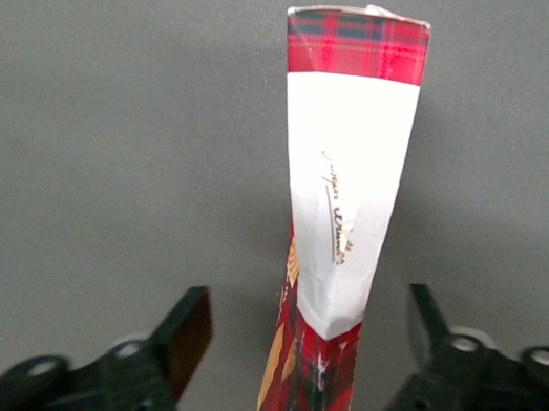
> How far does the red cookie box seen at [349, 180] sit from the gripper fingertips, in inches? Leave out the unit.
2.9
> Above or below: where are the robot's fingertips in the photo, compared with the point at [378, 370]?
above
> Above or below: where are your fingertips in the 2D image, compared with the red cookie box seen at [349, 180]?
below
